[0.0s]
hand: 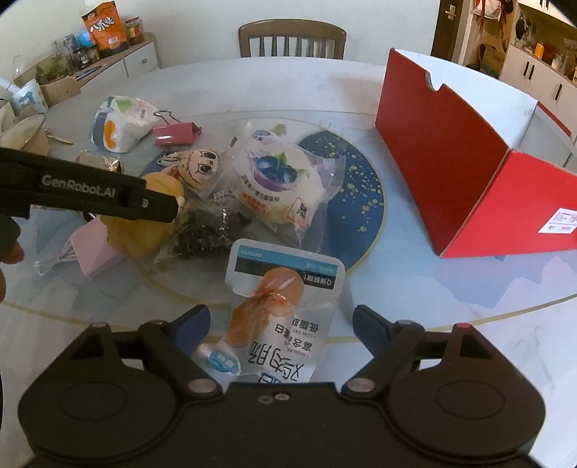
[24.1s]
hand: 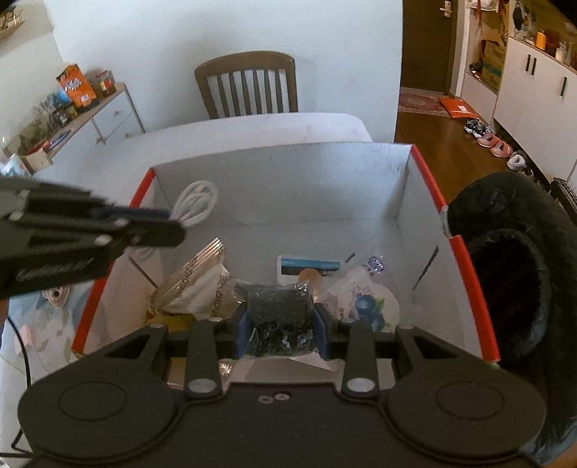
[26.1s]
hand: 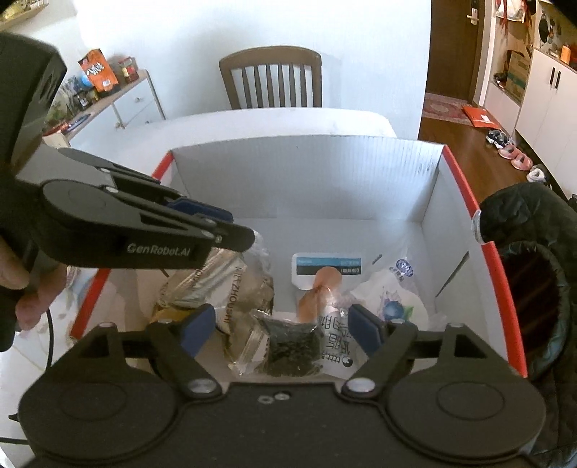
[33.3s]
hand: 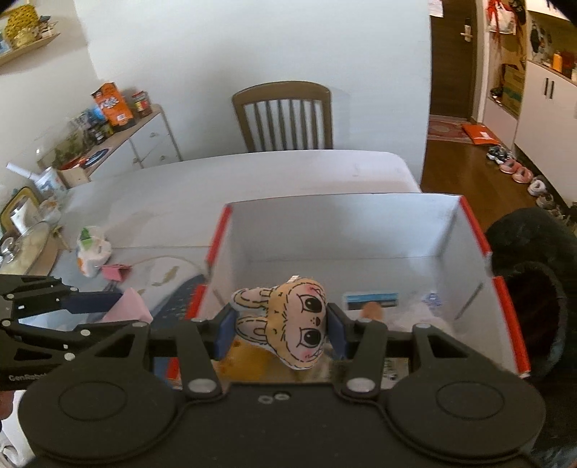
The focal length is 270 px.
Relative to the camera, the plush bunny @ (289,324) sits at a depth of thirteen centimetres.
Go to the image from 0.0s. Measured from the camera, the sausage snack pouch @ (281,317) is fifteen centimetres away.
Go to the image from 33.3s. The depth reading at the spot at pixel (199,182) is fifty-eight centimetres.
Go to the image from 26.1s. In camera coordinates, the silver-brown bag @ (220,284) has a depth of twenty-one centimetres.
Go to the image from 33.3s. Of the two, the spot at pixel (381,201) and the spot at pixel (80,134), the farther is the spot at pixel (80,134).
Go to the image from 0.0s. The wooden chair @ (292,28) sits eighty-six centimetres from the camera.
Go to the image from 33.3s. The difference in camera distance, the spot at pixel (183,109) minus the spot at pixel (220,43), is twenty-seven centimetres.
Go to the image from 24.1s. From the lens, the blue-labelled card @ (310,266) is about twenty-seven centimetres away.
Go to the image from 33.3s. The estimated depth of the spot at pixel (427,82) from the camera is ninety centimetres.
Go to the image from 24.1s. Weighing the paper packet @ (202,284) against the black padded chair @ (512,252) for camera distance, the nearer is the paper packet.
